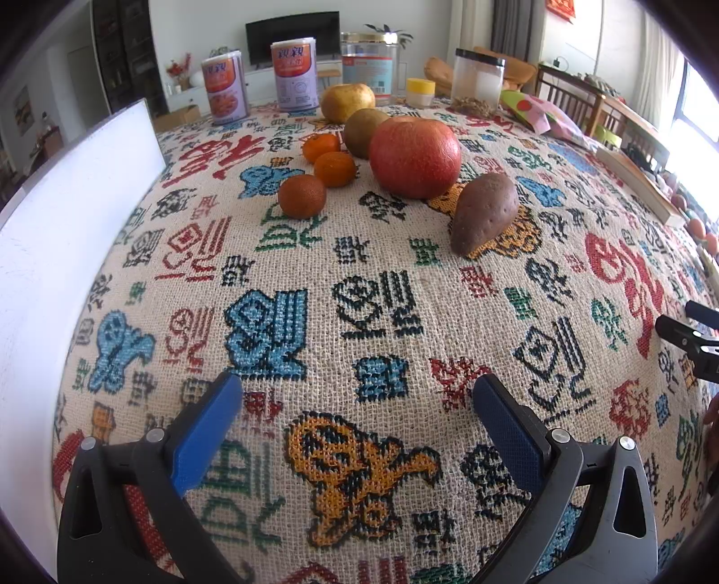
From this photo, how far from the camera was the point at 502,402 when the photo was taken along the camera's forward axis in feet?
0.268

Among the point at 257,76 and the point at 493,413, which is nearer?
the point at 493,413

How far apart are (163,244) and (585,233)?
346mm

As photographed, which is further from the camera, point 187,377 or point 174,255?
point 174,255

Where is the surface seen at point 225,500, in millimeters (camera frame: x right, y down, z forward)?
(-52, 81, 80)

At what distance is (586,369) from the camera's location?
0.109 meters

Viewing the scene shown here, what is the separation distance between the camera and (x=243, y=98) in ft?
1.061

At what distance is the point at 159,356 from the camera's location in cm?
11.8

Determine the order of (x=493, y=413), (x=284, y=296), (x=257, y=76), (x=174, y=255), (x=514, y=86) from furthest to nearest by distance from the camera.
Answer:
(x=257, y=76)
(x=514, y=86)
(x=174, y=255)
(x=284, y=296)
(x=493, y=413)

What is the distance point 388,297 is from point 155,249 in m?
0.172

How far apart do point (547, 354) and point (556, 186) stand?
0.715 feet

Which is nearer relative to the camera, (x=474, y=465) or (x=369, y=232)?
(x=474, y=465)

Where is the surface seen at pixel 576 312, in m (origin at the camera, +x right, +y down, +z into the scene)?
(0.134, 0.009, 0.130)

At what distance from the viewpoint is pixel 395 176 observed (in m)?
0.170

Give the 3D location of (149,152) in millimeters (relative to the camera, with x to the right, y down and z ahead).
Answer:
(-232, -164, 215)

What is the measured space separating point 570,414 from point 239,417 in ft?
0.505

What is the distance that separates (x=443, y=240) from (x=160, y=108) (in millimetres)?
3249

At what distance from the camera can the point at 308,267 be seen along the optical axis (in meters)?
0.151

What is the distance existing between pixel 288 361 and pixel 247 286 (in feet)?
0.172

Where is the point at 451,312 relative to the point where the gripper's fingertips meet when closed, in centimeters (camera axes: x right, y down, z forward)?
(4.8, -2.7, 0.2)

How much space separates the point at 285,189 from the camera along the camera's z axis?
6.39 inches

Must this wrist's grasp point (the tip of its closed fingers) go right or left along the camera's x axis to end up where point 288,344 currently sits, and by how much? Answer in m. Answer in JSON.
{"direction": "left", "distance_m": 0.031}

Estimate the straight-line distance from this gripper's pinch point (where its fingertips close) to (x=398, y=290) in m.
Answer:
0.045

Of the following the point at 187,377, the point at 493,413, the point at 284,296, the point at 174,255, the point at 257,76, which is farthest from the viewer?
the point at 257,76

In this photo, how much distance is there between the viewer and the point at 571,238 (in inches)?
6.74

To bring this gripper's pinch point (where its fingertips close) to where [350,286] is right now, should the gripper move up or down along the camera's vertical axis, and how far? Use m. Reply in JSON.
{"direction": "up", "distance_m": 0.040}

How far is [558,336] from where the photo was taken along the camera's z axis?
12.2 centimetres
